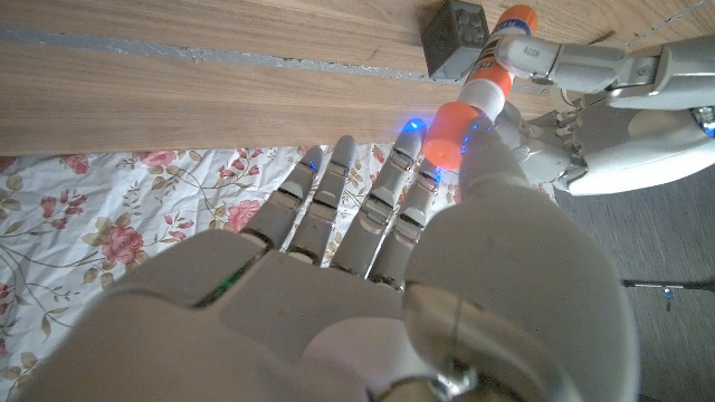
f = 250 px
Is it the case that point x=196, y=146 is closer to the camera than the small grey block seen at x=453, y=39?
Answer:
no
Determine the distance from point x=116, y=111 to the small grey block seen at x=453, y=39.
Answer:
42.7 cm
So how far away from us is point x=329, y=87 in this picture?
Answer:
38.4 cm
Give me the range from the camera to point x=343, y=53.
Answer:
31.7 cm
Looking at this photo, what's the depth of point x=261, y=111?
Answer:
40.3 cm
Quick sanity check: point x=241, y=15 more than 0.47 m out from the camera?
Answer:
no
